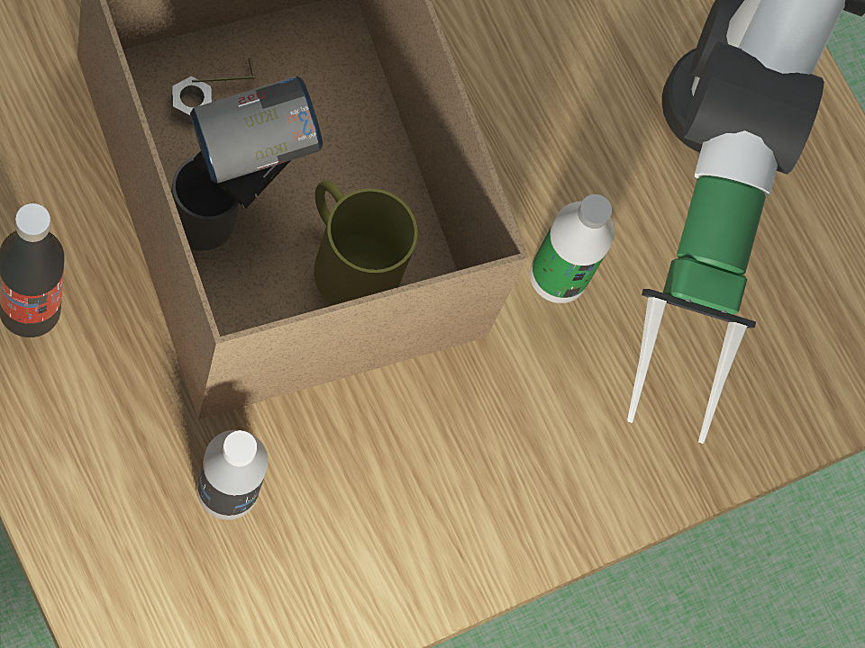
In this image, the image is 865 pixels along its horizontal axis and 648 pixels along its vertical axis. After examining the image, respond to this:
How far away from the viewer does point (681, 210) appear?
105.58 inches

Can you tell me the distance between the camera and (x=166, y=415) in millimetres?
2522

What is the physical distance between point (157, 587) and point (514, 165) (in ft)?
1.880

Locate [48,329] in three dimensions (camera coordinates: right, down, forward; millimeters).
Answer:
(-371, 6, 2525)

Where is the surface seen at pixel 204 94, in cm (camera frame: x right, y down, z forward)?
(-22.8, -23.0, 261.7)

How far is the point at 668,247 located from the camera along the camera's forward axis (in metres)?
2.665

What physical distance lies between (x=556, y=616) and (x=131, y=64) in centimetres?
102.8

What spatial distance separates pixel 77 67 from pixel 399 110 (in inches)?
12.86

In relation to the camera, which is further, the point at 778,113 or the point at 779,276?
the point at 779,276

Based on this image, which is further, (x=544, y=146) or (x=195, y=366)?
(x=544, y=146)

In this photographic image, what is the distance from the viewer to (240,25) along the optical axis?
267.2cm

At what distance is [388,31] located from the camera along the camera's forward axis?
103.11 inches

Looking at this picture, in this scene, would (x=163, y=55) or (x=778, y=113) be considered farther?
(x=163, y=55)

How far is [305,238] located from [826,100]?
57.9 centimetres

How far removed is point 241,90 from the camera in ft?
8.685

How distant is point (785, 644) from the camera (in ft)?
10.961

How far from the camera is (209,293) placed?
2568 millimetres
